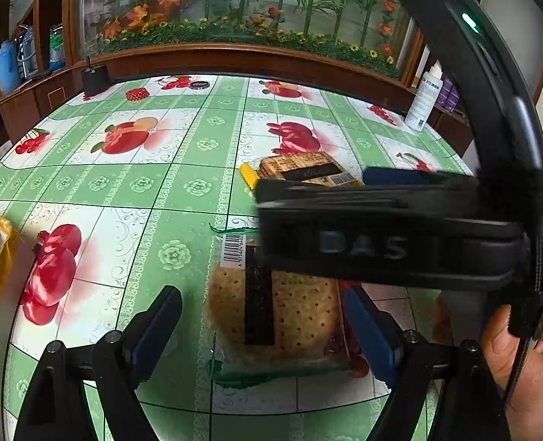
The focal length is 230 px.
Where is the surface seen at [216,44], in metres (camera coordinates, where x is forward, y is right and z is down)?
(0.810, -0.237, -0.787)

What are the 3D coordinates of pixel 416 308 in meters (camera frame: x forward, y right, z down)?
(0.147, 0.112, 0.067)

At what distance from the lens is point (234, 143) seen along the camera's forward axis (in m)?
0.241

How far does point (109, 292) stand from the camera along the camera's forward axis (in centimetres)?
11.8

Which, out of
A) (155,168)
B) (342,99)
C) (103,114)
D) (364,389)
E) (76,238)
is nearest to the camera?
(364,389)

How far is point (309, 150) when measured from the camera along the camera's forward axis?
25.5 centimetres

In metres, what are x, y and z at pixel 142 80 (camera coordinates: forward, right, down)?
(0.362, -0.257, -0.287)

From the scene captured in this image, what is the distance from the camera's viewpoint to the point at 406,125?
417 millimetres

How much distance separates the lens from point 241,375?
91 mm

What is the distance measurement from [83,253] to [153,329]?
0.350 feet

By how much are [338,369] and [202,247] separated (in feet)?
0.383

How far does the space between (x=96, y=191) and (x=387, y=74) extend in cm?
134.3

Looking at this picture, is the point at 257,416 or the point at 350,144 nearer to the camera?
the point at 257,416

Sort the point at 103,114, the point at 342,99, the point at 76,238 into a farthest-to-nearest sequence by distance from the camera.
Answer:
the point at 342,99, the point at 103,114, the point at 76,238

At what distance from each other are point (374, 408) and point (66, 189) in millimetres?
307

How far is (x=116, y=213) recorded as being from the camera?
0.157 metres

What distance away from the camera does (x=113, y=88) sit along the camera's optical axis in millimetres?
337

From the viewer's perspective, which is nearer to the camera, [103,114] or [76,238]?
[76,238]

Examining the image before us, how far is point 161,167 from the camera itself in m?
0.198

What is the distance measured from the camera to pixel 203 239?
6.17 inches

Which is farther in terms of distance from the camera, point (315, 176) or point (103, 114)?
point (103, 114)

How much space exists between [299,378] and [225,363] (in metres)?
0.045

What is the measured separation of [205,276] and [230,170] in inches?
4.22
